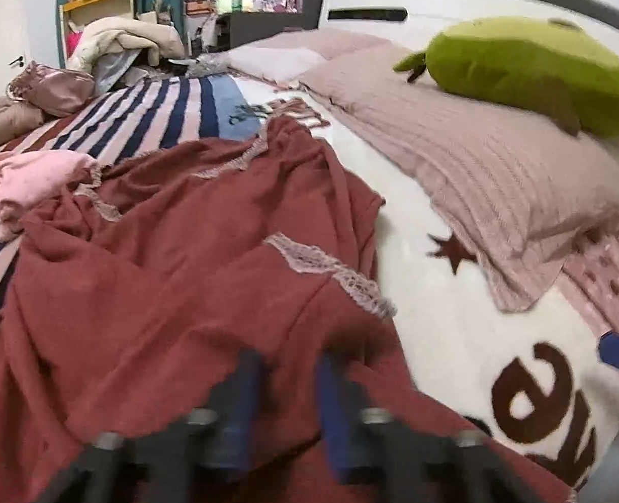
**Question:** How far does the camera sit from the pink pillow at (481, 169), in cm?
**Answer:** 24.3cm

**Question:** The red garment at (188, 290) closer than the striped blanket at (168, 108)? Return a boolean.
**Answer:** true

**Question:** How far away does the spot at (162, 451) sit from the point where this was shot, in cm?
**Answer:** 5.5cm

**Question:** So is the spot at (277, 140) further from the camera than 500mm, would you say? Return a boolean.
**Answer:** false

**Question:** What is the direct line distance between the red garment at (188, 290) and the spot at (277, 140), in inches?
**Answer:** 9.6in

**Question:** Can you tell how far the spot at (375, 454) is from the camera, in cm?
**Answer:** 6.3cm

